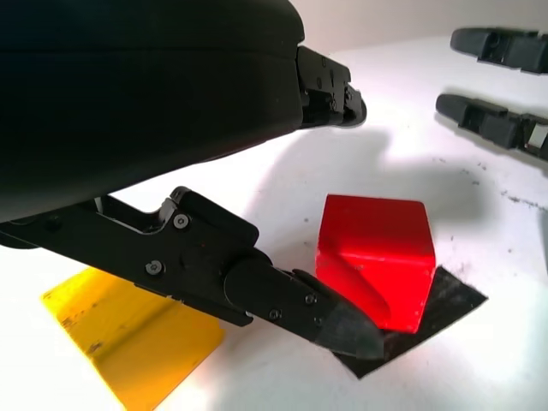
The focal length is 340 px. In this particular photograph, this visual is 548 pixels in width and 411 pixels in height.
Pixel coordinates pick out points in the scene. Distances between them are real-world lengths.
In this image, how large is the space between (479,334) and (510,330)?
0.052 feet

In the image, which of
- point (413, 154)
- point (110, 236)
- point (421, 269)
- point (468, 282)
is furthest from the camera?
point (413, 154)

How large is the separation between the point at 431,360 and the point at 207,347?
0.105 meters

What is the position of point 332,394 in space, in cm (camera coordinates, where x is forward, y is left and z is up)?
(14.6, -2.6, -8.4)

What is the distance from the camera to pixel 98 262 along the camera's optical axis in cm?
7.6

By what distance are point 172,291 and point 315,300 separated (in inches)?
1.66

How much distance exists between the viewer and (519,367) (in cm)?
15.0

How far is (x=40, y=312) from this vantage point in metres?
0.194

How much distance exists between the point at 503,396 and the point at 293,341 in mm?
92

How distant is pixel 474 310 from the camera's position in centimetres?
17.5

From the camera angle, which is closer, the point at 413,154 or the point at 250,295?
the point at 250,295

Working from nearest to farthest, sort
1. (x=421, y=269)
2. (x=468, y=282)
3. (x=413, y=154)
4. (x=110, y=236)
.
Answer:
(x=110, y=236)
(x=421, y=269)
(x=468, y=282)
(x=413, y=154)

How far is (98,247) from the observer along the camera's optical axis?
7.6cm

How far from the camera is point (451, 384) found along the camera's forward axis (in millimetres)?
147

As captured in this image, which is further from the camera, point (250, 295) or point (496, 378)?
point (496, 378)

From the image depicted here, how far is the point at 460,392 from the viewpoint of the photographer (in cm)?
14.4

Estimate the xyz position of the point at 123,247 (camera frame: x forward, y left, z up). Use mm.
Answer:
(79, 35, -11)

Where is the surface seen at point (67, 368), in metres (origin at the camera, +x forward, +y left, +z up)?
(0.166, 0.103, -0.083)

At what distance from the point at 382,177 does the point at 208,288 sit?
21.8 centimetres

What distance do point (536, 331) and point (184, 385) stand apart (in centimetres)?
17.1

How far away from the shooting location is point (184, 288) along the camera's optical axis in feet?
0.289

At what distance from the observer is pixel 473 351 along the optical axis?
0.158 meters

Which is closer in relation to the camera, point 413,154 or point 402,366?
point 402,366
